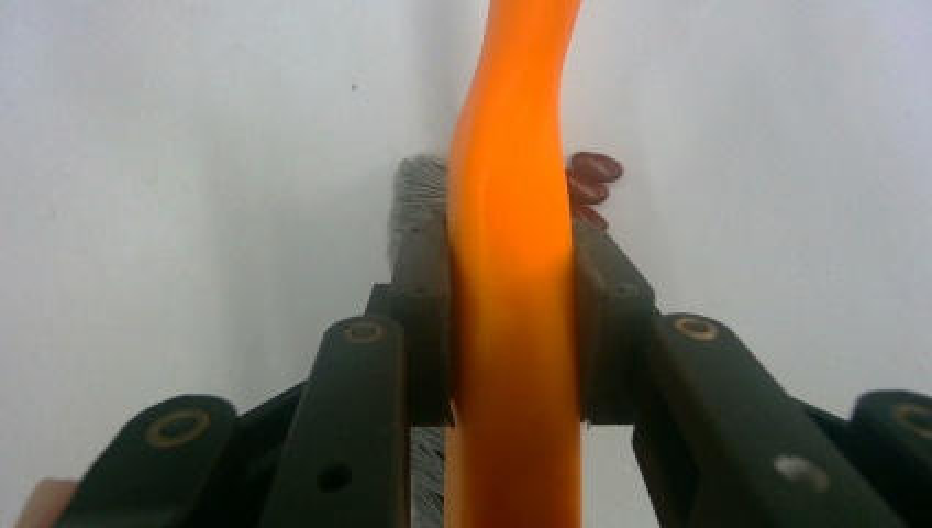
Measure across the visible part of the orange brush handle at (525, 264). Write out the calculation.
True size ≈ 2.0 cm
Edge pixels: (453, 264), (572, 264)
Size in pixels = 572 - 453 = 119 px
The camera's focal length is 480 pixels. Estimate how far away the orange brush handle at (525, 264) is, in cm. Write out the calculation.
Distance = focal length · true size / size in pixels = 480 · 2.0 / 119 = 8.1 cm
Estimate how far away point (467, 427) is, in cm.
8.0
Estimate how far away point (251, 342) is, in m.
0.146
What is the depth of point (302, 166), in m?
0.152
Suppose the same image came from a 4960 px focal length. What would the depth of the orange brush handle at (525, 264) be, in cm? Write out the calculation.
Distance = focal length · true size / size in pixels = 4960 · 2.0 / 119 = 83.4 cm
